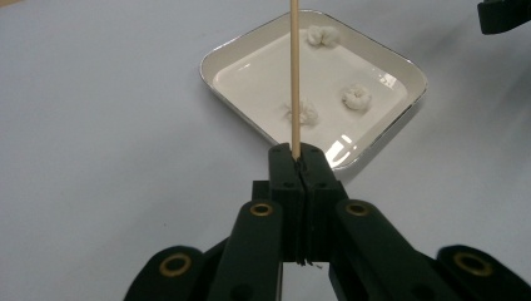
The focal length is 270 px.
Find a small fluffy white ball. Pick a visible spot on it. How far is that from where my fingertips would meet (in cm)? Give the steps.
Where the fingertips would meet: pixel (288, 168), depth ≈ 11.4 cm
Small fluffy white ball: pixel (356, 97), depth ≈ 22.5 cm
Ahead = object depth − fingertip depth = 22.5 − 11.4 = 11.1 cm
Right of the fingertips ≈ 6.5 cm
Down from the fingertips ≈ -5.2 cm
Straight-line distance = √(ahead² + right² + down²) = √(11.1² + 6.5² + (-5.2)²) = 13.9 cm
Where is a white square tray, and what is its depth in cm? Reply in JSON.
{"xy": [246, 65], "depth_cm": 24.9}
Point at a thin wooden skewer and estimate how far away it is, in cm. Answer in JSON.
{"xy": [293, 151], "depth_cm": 10.3}
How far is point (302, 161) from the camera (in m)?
0.097
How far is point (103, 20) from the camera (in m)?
0.282
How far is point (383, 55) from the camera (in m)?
0.247
